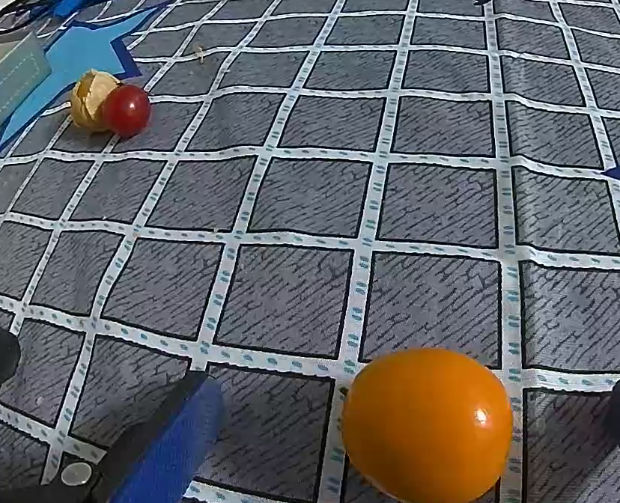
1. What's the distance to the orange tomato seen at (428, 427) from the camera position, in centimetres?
7.9 centimetres
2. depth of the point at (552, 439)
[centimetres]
9.4 centimetres
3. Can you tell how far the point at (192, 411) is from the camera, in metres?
0.098 metres
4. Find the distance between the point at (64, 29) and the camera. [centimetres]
31.7 centimetres
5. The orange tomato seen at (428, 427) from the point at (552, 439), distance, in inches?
1.6 inches
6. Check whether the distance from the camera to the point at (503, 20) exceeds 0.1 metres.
yep
